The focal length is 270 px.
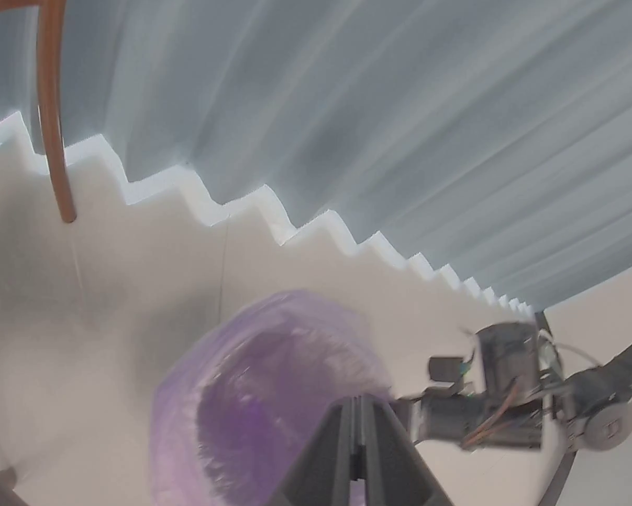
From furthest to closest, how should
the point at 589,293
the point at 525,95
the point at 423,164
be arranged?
the point at 589,293 → the point at 423,164 → the point at 525,95

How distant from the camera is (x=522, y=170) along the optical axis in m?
0.55

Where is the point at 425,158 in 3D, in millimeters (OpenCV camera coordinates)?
(243, -216, 558)

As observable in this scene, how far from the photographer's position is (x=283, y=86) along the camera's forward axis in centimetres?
35.4

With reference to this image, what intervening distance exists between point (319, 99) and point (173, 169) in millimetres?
361

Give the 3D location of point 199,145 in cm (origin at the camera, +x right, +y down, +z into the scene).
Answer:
(-23.8, -21.5, 51.2)

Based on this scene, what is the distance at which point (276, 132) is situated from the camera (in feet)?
1.46

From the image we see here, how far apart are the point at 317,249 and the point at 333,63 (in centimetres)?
44.3

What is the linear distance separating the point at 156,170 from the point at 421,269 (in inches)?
34.89

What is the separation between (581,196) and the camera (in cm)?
58.2

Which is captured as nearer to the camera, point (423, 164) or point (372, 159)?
point (372, 159)

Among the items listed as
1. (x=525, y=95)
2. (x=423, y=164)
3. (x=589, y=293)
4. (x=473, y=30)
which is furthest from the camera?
(x=589, y=293)

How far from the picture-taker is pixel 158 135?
0.43m

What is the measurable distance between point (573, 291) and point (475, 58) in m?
1.86

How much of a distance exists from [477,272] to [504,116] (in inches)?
29.51

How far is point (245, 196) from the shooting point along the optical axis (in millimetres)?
657

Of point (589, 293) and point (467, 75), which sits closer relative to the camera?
point (467, 75)

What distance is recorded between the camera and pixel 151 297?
42.9 cm

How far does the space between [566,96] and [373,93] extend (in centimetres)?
38.8

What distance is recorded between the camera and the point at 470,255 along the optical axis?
0.89 meters

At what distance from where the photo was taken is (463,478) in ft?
1.84

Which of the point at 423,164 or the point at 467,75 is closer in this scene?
the point at 467,75

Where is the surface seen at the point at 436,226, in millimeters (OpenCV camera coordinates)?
(349, -80, 738)
